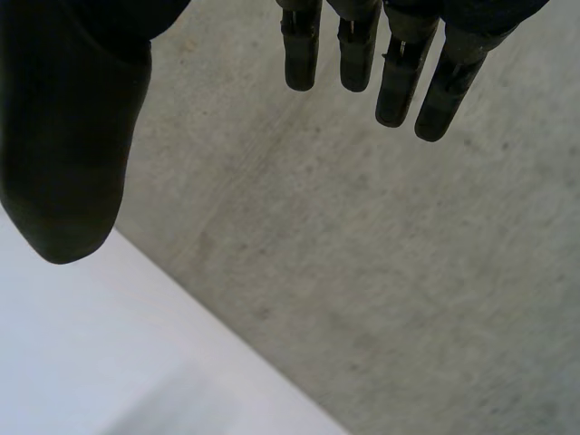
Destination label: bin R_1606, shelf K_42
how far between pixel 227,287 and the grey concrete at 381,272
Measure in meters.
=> Around 0.304 metres.
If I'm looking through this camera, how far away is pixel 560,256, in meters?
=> Around 0.602 metres.
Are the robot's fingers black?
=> Yes, they are black.
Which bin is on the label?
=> R_1606
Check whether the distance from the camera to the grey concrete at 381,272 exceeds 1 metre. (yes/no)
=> No.
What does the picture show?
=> A black robotic hand with several fingers hangs over a mottled grey floor, with a plain white surface at the lower left.
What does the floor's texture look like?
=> It is mottled, with faint darker smudges and streaks.
